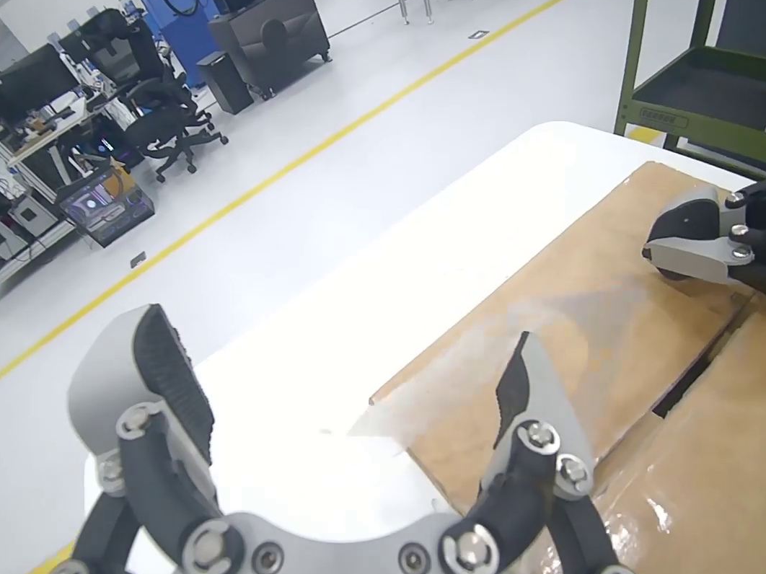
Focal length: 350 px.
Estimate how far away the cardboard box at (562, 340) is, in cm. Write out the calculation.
Physical size: about 12.2 cm
Opposite edges: (510, 279), (635, 425)
Apparent size = sqrt((635 - 510)^2 + (425 - 279)^2) = 192 px
Distance from the camera = focal length * physical size / apparent size = 350 * 12.2 / 192 = 22.2 cm
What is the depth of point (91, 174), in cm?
229.5
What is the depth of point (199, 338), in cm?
155.3
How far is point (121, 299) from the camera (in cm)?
198.6
